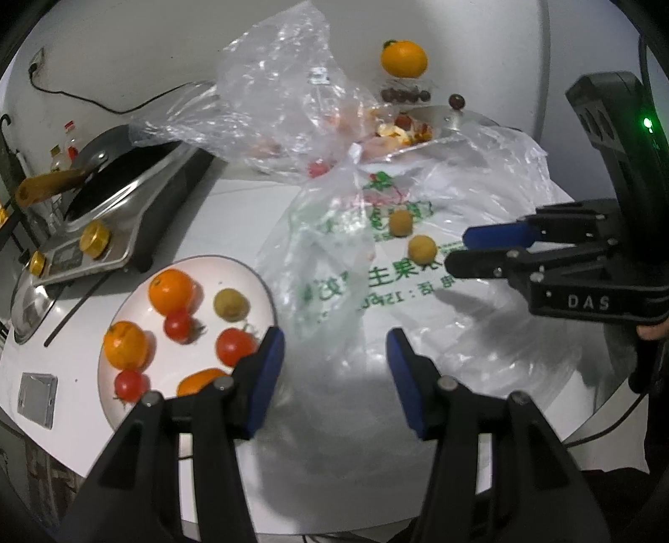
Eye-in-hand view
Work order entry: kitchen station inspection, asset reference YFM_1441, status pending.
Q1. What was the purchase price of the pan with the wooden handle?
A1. The price of the pan cannot be determined from the photo.

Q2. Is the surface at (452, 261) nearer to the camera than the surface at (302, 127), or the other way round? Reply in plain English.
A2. The surface at (452, 261) is nearer.

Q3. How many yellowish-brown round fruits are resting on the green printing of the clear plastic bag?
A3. There are two yellowish-brown round fruits on the printed area of the bag.

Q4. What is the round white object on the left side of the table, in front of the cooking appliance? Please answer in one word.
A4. Plate

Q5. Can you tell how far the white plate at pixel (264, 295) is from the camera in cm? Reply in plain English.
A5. Close to 17.9 centimetres.

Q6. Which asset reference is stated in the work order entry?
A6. The asset reference stated in the work order entry is YFM_1441.

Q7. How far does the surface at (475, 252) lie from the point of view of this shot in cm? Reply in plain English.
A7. Depth: 13.4 centimetres.

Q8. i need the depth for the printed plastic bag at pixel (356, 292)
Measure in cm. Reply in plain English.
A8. Looks like 20.9 centimetres.

